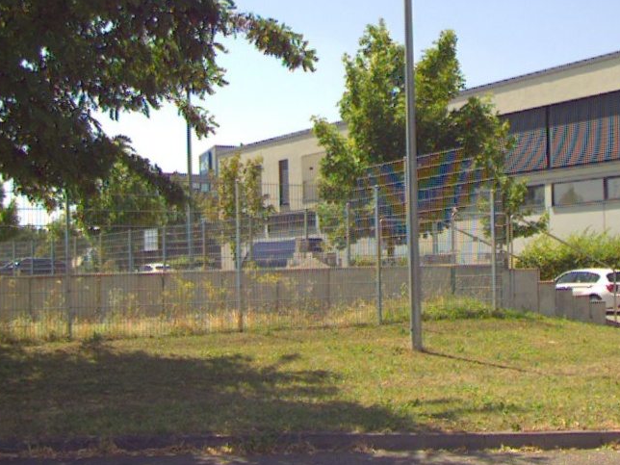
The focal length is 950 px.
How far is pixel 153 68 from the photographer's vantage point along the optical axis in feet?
34.5

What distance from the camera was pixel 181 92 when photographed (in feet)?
40.4

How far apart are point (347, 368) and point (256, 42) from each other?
3.55m

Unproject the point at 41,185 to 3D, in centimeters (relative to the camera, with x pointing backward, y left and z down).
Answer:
(-1239, 351, -59)

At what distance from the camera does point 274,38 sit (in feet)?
30.3

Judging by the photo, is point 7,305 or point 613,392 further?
point 7,305

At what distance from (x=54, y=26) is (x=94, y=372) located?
3.28 m

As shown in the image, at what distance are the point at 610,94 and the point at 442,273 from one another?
74.6ft

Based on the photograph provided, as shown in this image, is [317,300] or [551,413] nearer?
[551,413]

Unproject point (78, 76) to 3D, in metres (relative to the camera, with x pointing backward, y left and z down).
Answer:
(-10.82, 2.64, -1.70)

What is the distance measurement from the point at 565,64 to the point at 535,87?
1793 mm

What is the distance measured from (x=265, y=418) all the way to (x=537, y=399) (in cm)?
266

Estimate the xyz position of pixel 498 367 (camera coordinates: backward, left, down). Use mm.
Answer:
(-11016, -2189, 1513)

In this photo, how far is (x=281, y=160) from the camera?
5706 centimetres

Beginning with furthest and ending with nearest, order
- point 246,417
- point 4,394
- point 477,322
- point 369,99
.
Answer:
point 369,99, point 477,322, point 4,394, point 246,417

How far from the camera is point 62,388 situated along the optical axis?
870 centimetres

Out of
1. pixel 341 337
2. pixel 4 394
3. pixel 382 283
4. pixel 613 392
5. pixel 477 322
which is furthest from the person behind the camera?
pixel 382 283

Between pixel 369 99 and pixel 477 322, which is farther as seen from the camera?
pixel 369 99

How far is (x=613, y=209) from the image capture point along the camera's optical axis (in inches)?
1453

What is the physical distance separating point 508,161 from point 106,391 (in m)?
35.0

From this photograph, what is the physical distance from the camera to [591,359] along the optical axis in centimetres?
1197

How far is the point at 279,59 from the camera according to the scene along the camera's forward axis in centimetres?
1020

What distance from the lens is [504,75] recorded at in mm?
41650
